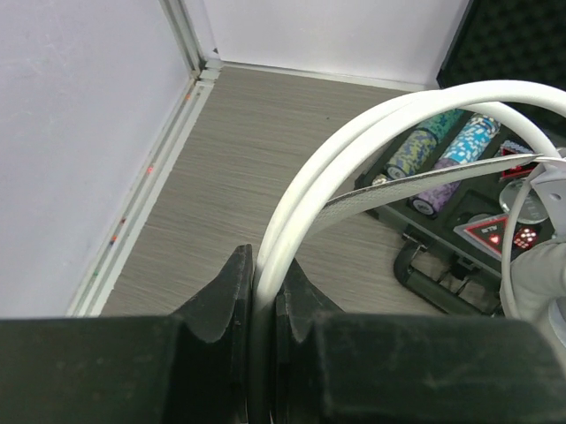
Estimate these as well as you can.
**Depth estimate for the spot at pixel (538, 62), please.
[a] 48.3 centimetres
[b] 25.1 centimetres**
a

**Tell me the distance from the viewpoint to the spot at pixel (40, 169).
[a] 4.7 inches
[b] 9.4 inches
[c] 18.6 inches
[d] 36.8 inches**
c

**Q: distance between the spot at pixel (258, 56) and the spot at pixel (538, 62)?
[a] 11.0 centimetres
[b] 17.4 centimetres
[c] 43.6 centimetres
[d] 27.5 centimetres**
c

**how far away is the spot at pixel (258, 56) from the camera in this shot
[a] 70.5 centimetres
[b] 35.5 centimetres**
a

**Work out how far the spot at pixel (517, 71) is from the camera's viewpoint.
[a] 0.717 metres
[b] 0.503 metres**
b

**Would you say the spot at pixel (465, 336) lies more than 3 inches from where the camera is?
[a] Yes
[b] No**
b

